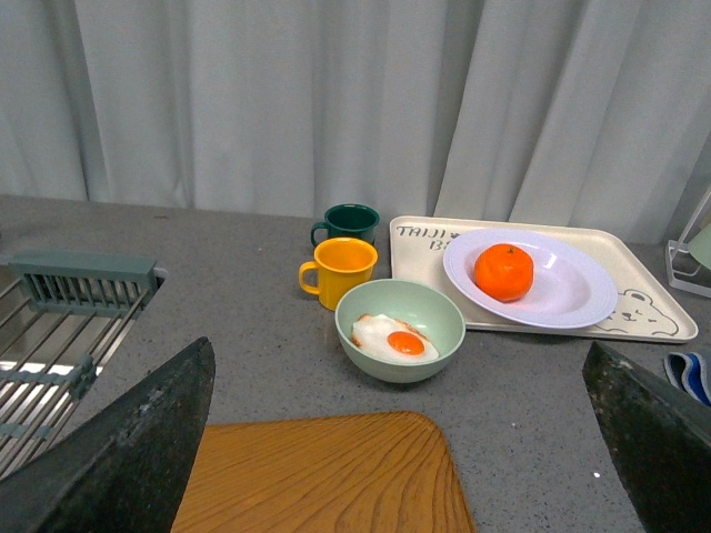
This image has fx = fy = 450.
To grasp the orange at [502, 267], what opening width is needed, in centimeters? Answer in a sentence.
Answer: In reality, the orange at [502, 267] is 7.1 centimeters wide.
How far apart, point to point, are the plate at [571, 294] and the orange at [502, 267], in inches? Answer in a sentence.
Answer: The distance from the plate at [571, 294] to the orange at [502, 267] is 5.1 inches.
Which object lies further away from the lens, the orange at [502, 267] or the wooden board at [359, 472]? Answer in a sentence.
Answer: Comparing the wooden board at [359, 472] and the orange at [502, 267], the more distant object is the orange.
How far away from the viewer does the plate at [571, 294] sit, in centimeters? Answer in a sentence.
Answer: Relative to the camera, the plate at [571, 294] sits at a depth of 60.6 centimeters.
